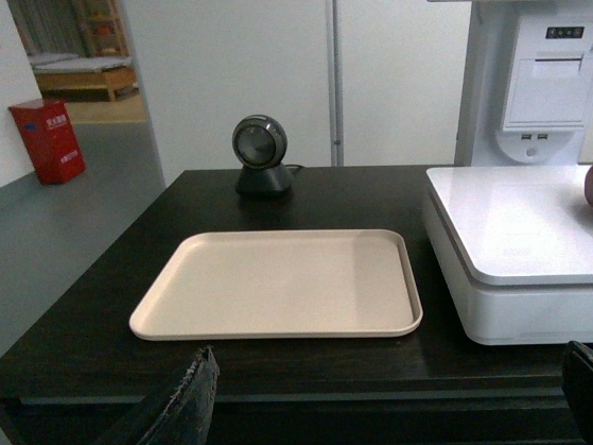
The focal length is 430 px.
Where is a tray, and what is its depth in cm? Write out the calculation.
Pixel: (281, 284)
Endpoints: (151, 287), (414, 282)
Span in the image = √((414 - 151)² + (287 - 282)²) = 263 px
Actual span ≈ 30.5 cm
Depth = focal length × actual span / span in the image = 430 × 30.5 / 263 = 49.9 cm
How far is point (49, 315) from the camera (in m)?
0.467
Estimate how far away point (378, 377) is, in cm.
38.4
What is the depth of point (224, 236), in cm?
60.9
